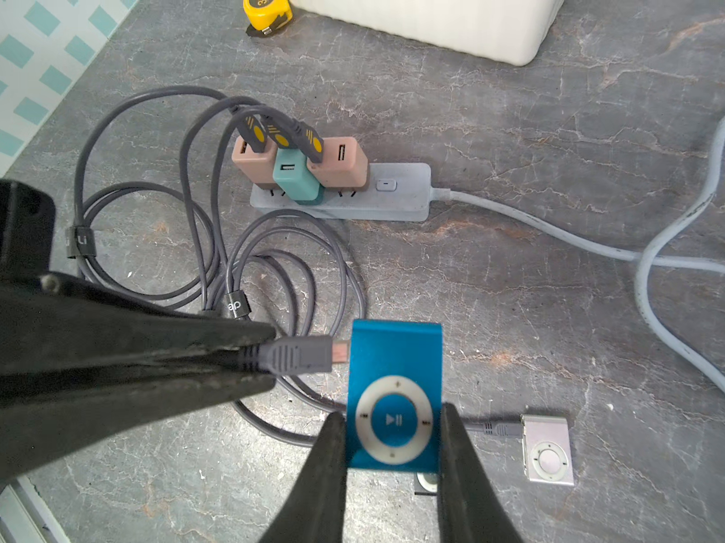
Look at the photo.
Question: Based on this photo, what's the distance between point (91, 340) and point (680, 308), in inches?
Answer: ~13 inches

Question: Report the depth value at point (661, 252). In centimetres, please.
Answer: ~22 centimetres

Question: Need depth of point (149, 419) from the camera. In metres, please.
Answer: ~0.08 metres

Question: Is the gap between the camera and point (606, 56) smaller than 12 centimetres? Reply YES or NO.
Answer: NO

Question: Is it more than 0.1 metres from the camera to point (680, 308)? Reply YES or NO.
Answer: YES

